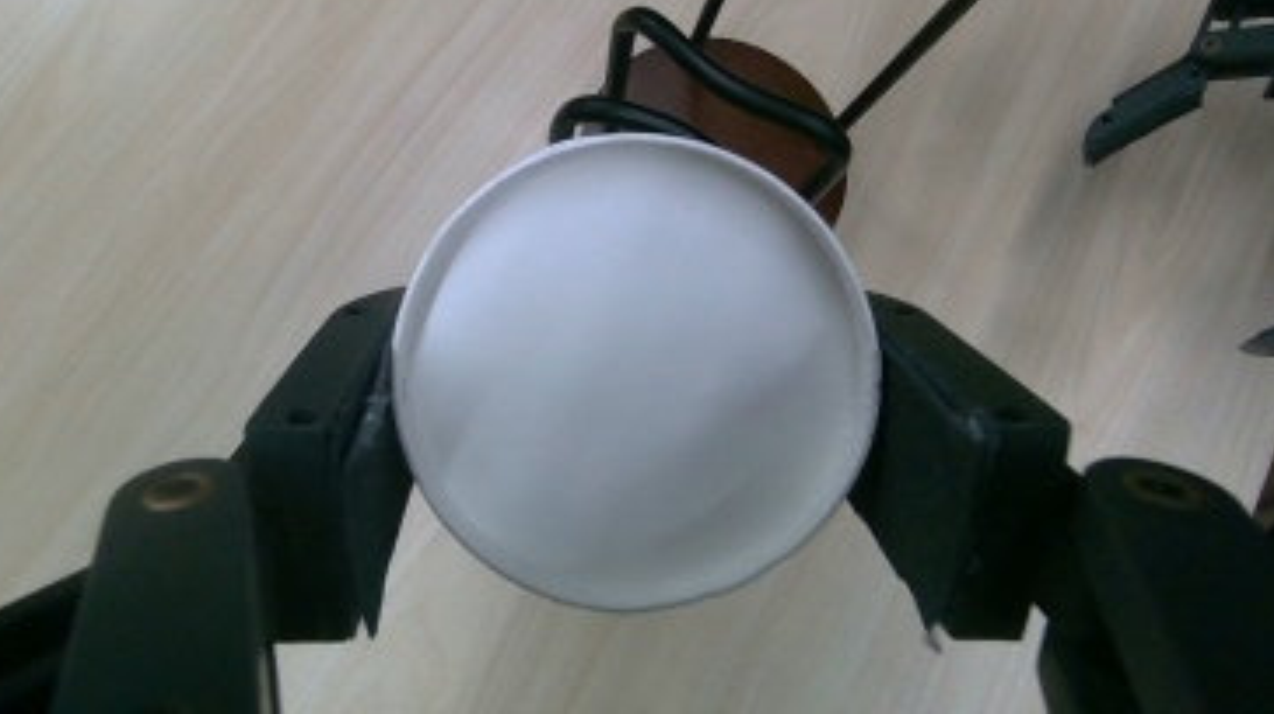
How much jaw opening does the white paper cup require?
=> 2.1 in
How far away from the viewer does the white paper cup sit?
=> 3.3 in
